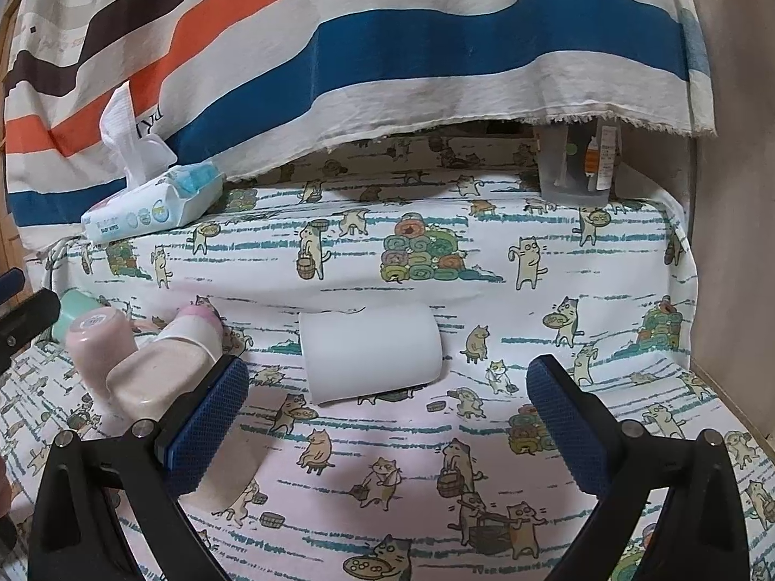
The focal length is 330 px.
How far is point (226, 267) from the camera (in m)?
0.31
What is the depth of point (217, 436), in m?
0.08
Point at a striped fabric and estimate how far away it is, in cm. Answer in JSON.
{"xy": [269, 29], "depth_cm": 27.5}
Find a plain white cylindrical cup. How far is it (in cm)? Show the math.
Location: (372, 350)
Edges: (304, 359), (439, 336)
Apparent size = sqrt((439 - 304)^2 + (359 - 336)^2) = 137 px
Physical size: about 10.8 cm
Depth = focal length * physical size / apparent size = 330 * 10.8 / 137 = 26.0 cm
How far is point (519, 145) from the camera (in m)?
0.41
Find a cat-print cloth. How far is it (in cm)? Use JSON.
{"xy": [438, 490], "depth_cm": 17.8}
